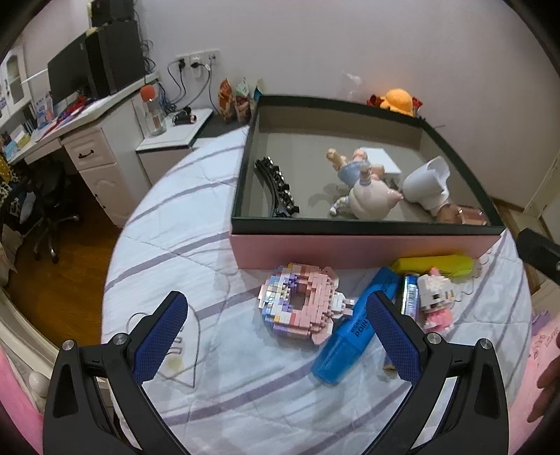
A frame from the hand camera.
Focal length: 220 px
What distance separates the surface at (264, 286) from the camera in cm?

14.5 cm.

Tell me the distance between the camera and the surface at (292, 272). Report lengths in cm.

14.5 cm.

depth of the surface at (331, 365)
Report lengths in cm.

11.3 cm.

